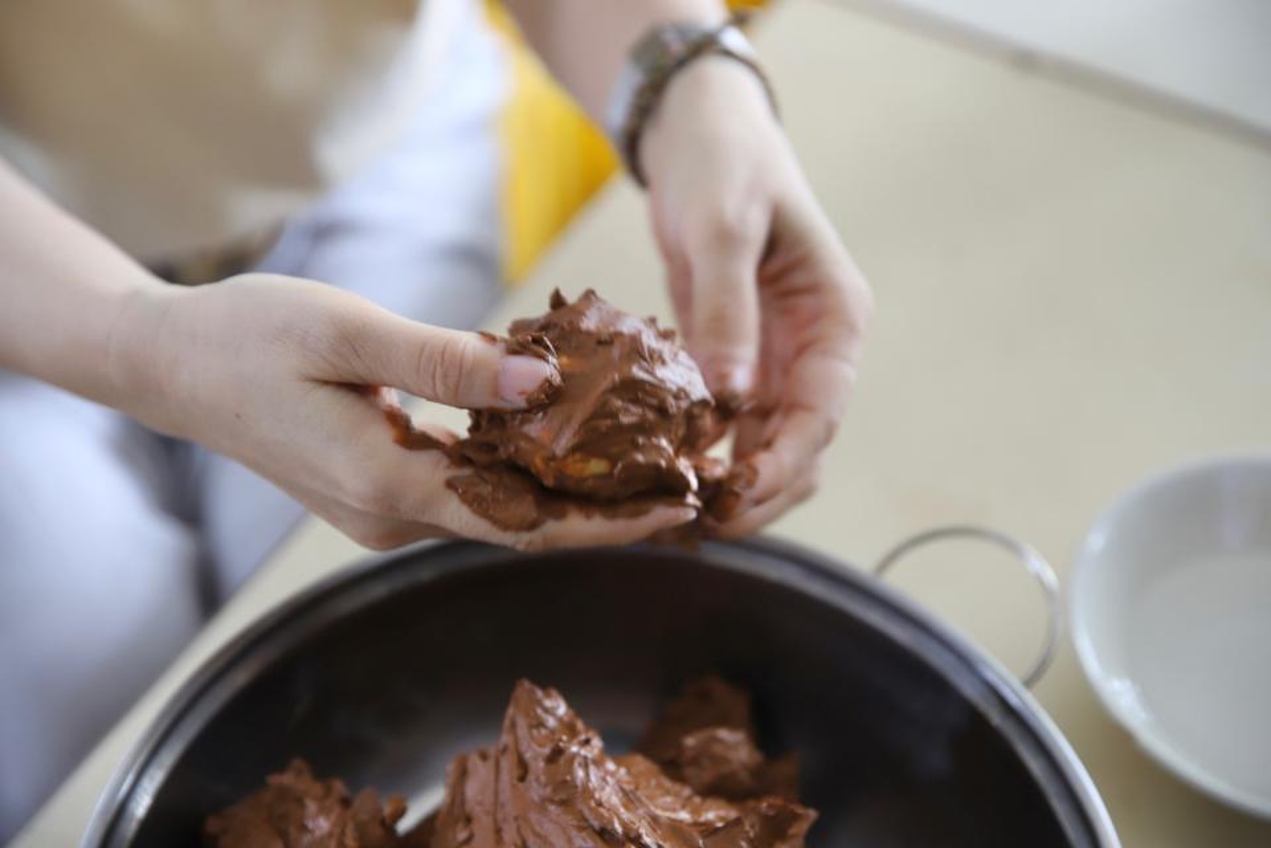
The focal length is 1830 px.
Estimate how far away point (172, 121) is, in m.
0.62
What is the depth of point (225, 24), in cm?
60.0
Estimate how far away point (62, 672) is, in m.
0.60
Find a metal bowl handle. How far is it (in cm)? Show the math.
Position in the image: (1021, 554)
Edge pixels: (927, 530), (1061, 623)
Size in pixels = sqrt((1061 - 927)^2 + (623 - 530)^2) = 163 px
Physical size: about 4.8 cm
Distance = focal length * physical size / size in pixels = 1830 * 4.8 / 163 = 53.9 cm
